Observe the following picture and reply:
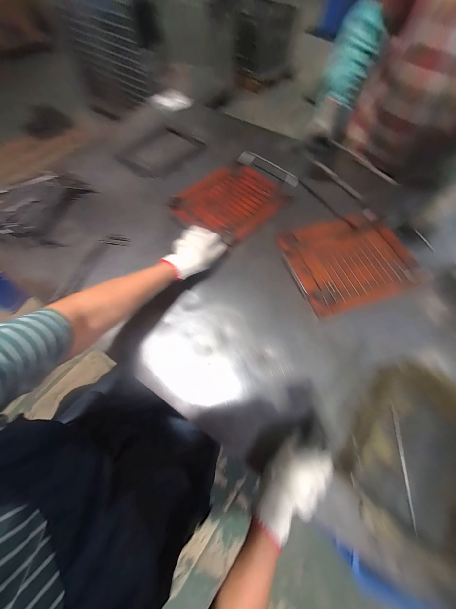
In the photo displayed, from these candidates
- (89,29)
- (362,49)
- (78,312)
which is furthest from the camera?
(89,29)

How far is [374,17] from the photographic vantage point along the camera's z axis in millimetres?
506

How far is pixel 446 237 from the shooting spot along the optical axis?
0.529 meters

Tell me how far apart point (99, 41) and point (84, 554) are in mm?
2815

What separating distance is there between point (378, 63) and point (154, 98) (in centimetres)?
78.7

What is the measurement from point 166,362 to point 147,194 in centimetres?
55.5

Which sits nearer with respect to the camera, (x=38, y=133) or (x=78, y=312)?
(x=78, y=312)

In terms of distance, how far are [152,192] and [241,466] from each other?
114.9cm

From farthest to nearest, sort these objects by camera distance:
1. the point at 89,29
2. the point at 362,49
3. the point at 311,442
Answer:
the point at 89,29
the point at 362,49
the point at 311,442

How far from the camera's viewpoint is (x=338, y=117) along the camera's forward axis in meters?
0.601

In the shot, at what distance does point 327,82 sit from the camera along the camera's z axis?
582 millimetres

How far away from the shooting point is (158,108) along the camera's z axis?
2.940 ft

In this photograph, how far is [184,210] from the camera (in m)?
0.589

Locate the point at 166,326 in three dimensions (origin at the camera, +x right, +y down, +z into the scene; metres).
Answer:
(-0.138, 0.048, 0.473)

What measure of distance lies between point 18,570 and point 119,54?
253.9cm

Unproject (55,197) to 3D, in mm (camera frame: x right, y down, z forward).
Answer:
(-515, -321, 630)

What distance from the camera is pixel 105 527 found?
218mm

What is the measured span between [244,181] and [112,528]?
2.511 ft

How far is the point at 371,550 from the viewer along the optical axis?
0.324 meters

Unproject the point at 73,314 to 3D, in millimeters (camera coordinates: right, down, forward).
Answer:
(-225, 15, 308)

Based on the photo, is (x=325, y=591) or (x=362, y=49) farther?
(x=325, y=591)

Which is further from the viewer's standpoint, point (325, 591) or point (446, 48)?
point (325, 591)

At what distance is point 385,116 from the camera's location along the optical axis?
61.2 cm
